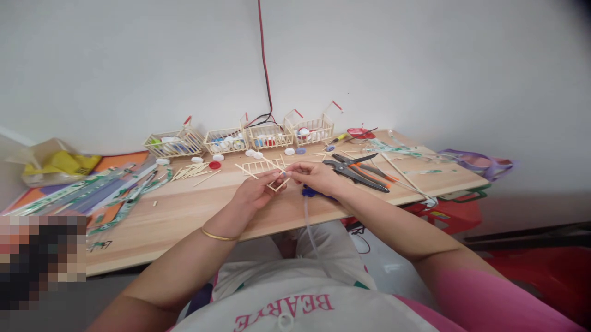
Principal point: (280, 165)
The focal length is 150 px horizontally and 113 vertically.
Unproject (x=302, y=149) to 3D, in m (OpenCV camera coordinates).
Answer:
(0.073, -0.072, 0.484)

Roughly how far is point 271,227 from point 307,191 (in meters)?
0.133

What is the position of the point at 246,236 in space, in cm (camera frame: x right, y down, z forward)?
(-6.9, 18.6, 29.3)

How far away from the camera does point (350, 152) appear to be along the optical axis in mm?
512

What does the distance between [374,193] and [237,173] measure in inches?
14.90

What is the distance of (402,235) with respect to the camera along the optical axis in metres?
0.243

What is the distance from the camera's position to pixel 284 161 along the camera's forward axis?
18.19 inches

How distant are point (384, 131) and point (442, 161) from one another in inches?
9.34

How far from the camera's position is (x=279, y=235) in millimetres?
953

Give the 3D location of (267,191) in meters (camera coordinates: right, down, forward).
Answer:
(-0.029, 0.076, 0.327)

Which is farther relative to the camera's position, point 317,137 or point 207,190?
point 317,137

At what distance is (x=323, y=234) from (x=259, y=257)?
0.215 m

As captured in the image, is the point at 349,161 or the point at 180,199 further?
the point at 349,161

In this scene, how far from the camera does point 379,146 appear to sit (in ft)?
1.769

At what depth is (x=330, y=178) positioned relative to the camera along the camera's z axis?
0.910 feet

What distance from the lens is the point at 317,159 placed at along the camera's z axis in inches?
18.90

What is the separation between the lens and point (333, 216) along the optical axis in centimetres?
32.5

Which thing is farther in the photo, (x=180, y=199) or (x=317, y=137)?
(x=317, y=137)

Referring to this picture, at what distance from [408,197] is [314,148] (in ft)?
1.058

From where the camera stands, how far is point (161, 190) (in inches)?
14.84

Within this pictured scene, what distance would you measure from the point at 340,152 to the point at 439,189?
0.293 m
